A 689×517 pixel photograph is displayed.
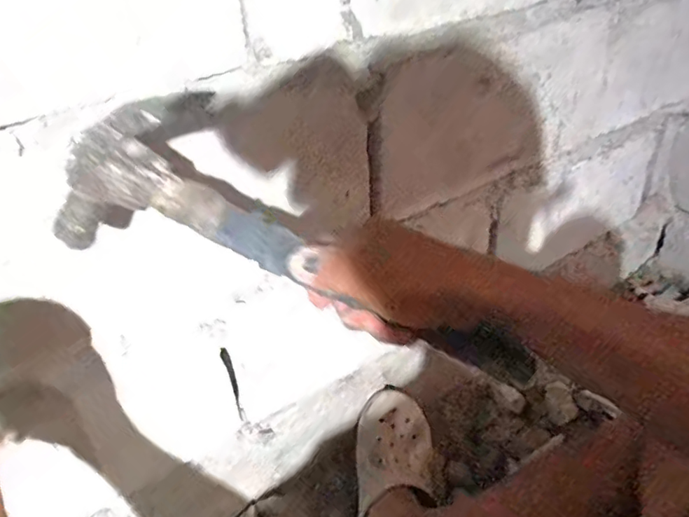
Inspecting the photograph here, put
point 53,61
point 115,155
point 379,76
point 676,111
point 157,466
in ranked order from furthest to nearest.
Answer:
1. point 676,111
2. point 157,466
3. point 379,76
4. point 53,61
5. point 115,155

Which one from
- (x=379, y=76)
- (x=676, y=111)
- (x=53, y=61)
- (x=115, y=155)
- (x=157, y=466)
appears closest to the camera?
(x=115, y=155)

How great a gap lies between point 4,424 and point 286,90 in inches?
16.00

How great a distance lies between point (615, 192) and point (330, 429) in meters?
0.632

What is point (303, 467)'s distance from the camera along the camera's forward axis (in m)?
0.795

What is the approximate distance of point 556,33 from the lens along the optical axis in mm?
669

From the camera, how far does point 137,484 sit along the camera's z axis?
61.6cm

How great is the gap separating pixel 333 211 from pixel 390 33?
18.5cm

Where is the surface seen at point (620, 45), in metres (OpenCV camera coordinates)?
(0.390, -0.302, 0.771)

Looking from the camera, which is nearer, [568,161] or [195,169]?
[195,169]

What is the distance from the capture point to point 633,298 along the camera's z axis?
1140 mm

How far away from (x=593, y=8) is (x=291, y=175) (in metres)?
0.458

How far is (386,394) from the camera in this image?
2.630 feet

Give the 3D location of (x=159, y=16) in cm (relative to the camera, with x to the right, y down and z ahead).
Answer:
(-14.2, -18.5, 41.7)

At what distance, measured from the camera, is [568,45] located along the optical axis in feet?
2.272

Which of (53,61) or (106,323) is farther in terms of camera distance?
(106,323)

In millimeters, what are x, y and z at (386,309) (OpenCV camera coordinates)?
(26, 31, 334)

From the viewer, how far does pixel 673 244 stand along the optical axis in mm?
1089

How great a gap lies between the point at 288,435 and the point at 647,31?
76.6 cm

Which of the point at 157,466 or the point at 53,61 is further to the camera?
the point at 157,466

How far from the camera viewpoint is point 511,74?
0.648m

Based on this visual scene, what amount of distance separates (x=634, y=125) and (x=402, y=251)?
0.734 meters

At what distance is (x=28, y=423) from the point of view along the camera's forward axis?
20.40 inches
